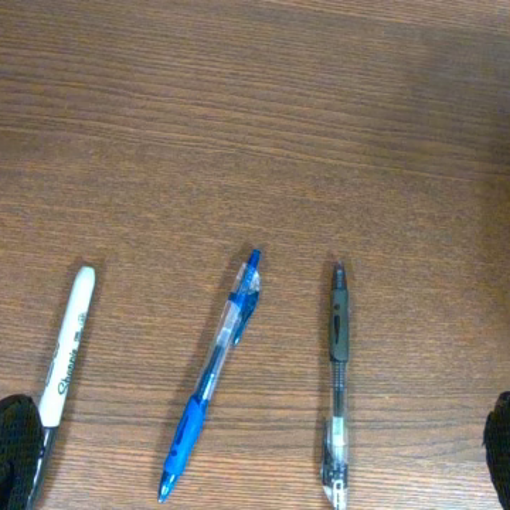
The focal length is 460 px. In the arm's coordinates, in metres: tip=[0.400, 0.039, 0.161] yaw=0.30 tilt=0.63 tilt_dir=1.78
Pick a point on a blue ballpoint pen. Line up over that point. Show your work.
Blue ballpoint pen: at (211, 376)
Where the gripper would land: (249, 365)
Offset right in the picture ≈ -0.020 m
Offset up in the picture ≈ -0.005 m
Picture right, in the arm's axes = (cos(yaw), sin(yaw)) = (cos(0.30), sin(0.30)) = (0.955, 0.296)
Picture up, in the arm's axes = (-sin(yaw), cos(yaw)) = (-0.296, 0.955)
Move = offset right * picture right + offset up * picture up = -0.020 * (0.955, 0.296) + (-0.005) * (-0.296, 0.955) = (-0.018, -0.011) m
New position = tip + move = (0.400, 0.039) + (-0.018, -0.011) = (0.382, 0.028) m
Length of the move = sqrt((-0.018)^2 + (-0.011)^2) = 0.021 m
Lined up before the move (within 0.02 m)? 0.021 >= 0.02, so no
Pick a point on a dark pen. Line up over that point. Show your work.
Dark pen: at (335, 383)
Where the gripper would land: (249, 365)
Offset right in the picture ≈ 0.048 m
Offset up in the picture ≈ -0.010 m
Picture right, in the arm's axes = (cos(yaw), sin(yaw)) = (cos(0.30), sin(0.30)) = (0.955, 0.296)
Picture up, in the arm's axes = (-sin(yaw), cos(yaw)) = (-0.296, 0.955)
Move = offset right * picture right + offset up * picture up = 0.048 * (0.955, 0.296) + (-0.010) * (-0.296, 0.955) = (0.049, 0.005) m
New position = tip + move = (0.400, 0.039) + (0.049, 0.005) = (0.449, 0.044) m
Length of the move = sqrt(0.049^2 + 0.005^2) = 0.049 m
Lined up before the move (within 0.02 m)? 0.049 >= 0.02, so no
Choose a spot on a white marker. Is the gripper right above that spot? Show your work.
White marker: at (68, 347)
Where the gripper would land: (249, 365)
Offset right in the picture ≈ -0.098 m
Offset up in the picture ≈ 0.009 m
Picture right, in the arm's axes = (cos(yaw), sin(yaw)) = (cos(0.30), sin(0.30)) = (0.955, 0.296)
Picture up, in the arm's axes = (-sin(yaw), cos(yaw)) = (-0.296, 0.955)
Move = offset right * picture right + offset up * picture up = -0.098 * (0.955, 0.296) + 0.009 * (-0.296, 0.955) = (-0.096, -0.020) m
New position = tip + move = (0.400, 0.039) + (-0.096, -0.020) = (0.304, 0.019) m
Length of the move = sqrt((-0.096)^2 + (-0.020)^2) = 0.098 m
Lined up (within 0.02 m)? 0.098 >= 0.02, so no
